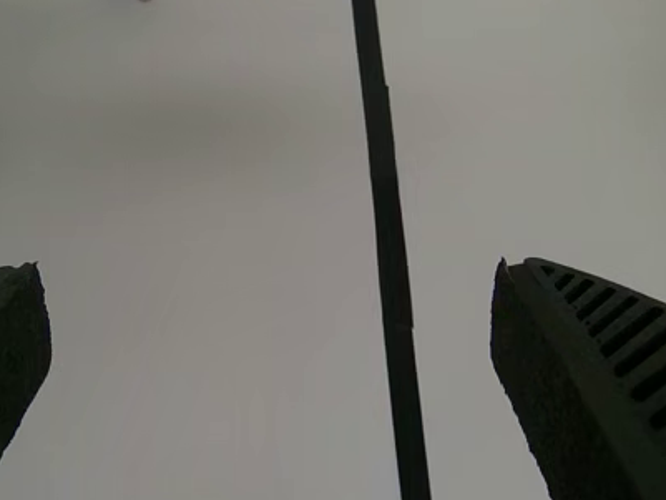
How far back from the lens is point (x=379, y=434), in inches? -> 15.8 inches
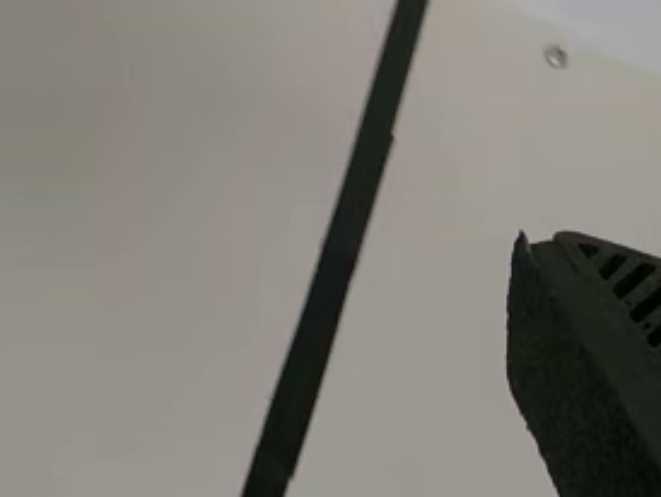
How far back from the lens is point (x=73, y=22), in inches? -> 17.3 inches
